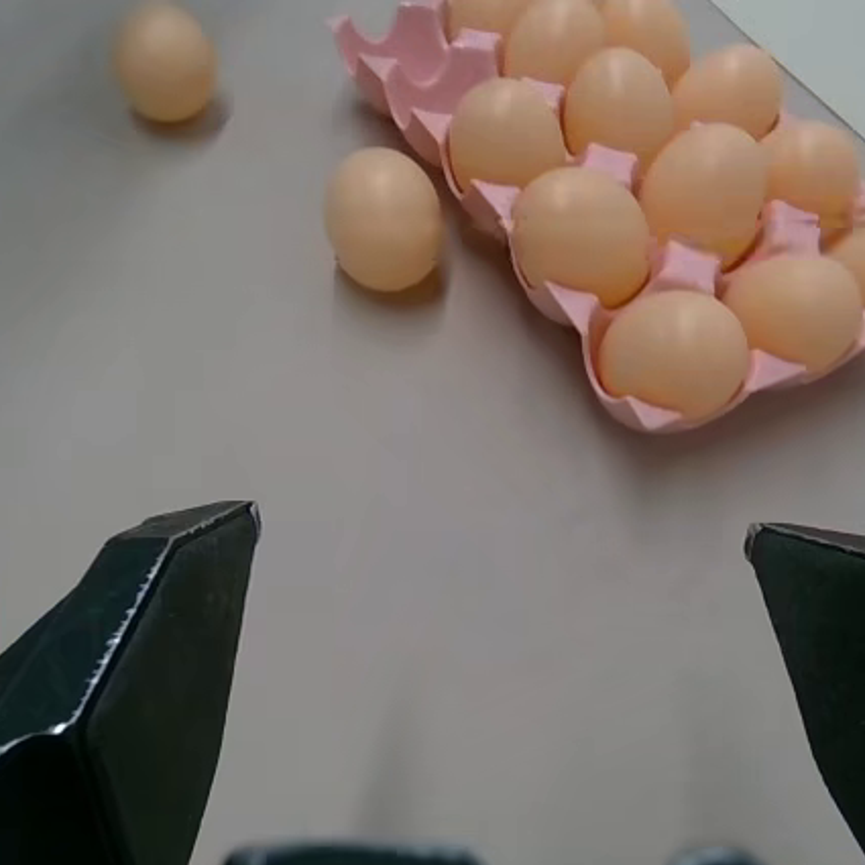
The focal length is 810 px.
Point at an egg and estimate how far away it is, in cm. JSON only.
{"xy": [383, 202], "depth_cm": 24.7}
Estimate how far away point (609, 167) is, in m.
0.263
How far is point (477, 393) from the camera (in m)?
0.242
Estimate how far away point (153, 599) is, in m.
0.067
